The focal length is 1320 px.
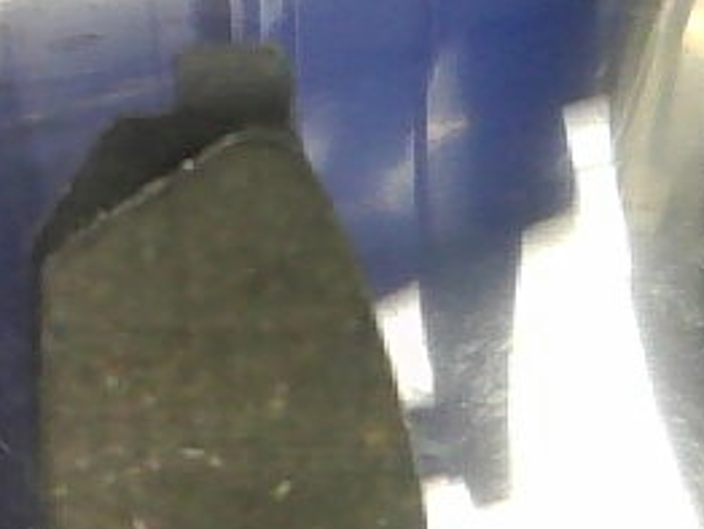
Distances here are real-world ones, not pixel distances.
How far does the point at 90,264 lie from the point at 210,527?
0.080 ft

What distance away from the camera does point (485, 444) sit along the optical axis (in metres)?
0.436

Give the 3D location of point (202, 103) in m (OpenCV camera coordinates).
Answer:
(-0.013, -0.014, 0.114)

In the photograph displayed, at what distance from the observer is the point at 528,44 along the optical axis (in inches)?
25.03

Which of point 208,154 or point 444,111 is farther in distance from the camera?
point 444,111

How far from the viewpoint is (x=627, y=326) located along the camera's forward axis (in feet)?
1.615

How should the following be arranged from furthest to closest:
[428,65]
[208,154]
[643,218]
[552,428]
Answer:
1. [428,65]
2. [643,218]
3. [552,428]
4. [208,154]

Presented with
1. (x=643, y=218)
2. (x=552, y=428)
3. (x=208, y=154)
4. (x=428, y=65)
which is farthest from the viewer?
(x=428, y=65)

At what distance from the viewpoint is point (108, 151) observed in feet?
0.380

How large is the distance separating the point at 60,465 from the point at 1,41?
19.38 inches

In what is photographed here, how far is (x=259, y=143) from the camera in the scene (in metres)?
0.110

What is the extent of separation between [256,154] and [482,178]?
1.454ft

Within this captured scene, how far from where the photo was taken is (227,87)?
0.115 meters

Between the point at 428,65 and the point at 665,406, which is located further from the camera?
the point at 428,65

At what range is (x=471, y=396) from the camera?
452 mm

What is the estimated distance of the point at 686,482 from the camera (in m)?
0.439

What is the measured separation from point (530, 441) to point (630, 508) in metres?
0.038

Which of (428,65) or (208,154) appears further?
(428,65)

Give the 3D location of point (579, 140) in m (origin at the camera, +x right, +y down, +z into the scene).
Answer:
(0.096, -0.052, 0.580)

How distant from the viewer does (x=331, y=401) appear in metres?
0.110

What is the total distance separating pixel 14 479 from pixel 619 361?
8.46 inches

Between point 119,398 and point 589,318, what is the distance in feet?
1.308

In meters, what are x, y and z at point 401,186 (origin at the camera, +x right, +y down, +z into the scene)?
(0.020, -0.031, 0.536)
